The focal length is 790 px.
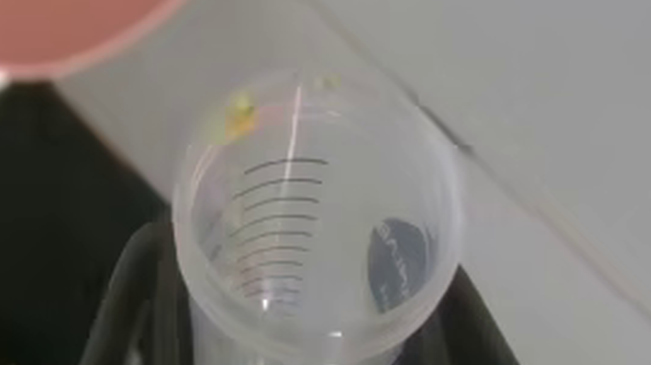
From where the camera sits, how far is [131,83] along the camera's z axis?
567mm

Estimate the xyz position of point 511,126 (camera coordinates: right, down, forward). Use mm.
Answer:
(88, -26, 403)

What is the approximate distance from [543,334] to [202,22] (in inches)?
11.04

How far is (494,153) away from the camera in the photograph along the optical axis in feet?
1.388

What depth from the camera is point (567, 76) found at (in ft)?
1.178

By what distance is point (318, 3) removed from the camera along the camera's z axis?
45.5cm

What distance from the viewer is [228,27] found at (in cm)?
49.9

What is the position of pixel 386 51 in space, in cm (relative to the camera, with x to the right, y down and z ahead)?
(3.0, -6.8, 43.8)

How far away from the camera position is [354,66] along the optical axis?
1.509 ft

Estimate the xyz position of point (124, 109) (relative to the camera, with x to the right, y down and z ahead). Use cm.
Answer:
(-15.1, -5.4, 58.3)

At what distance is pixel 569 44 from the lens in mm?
348

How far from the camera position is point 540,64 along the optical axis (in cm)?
36.7

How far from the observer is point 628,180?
0.370 meters
